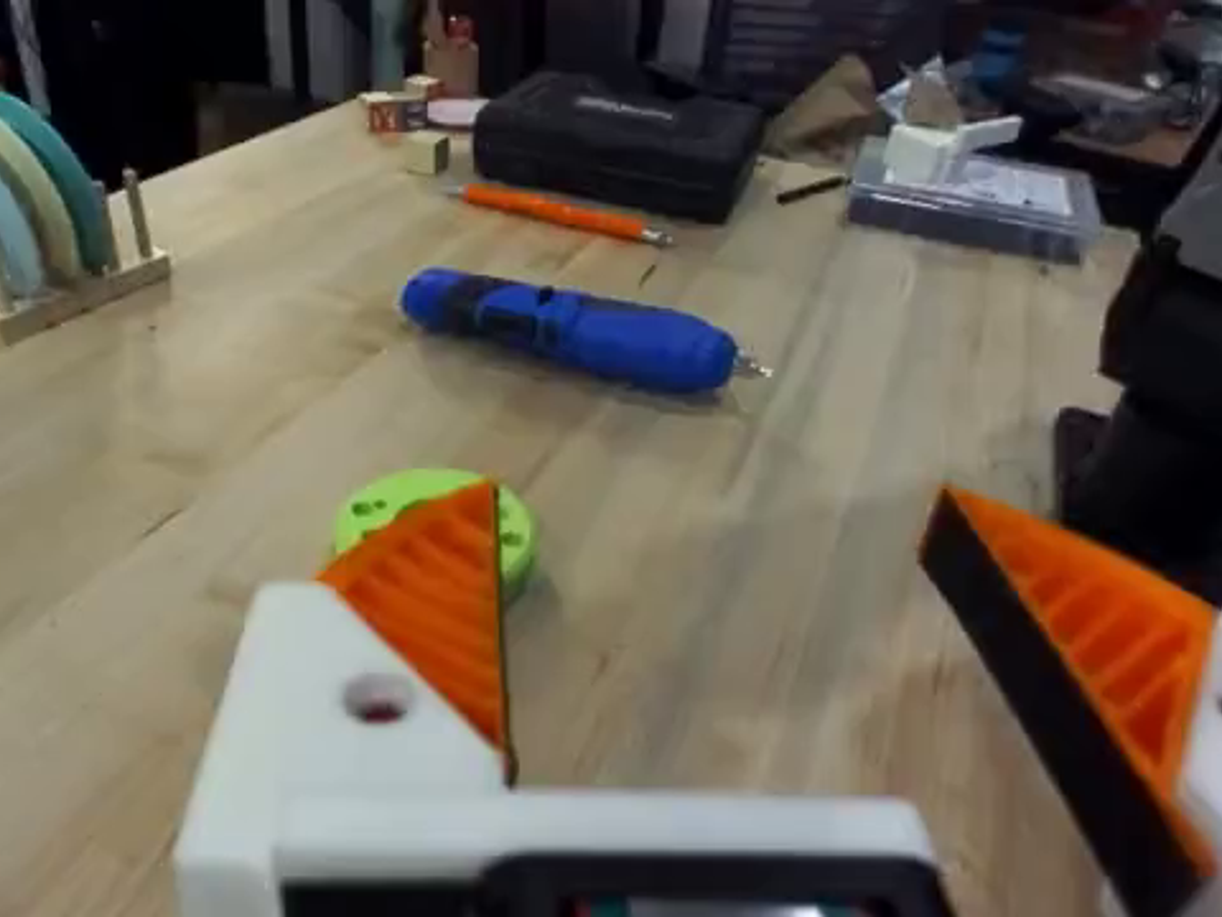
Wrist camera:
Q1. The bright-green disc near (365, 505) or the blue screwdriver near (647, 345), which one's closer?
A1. the bright-green disc

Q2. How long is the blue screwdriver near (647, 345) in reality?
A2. approximately 23.2 centimetres

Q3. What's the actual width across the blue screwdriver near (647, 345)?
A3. approximately 4.2 centimetres

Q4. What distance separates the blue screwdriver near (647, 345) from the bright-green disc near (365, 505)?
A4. approximately 20.1 centimetres

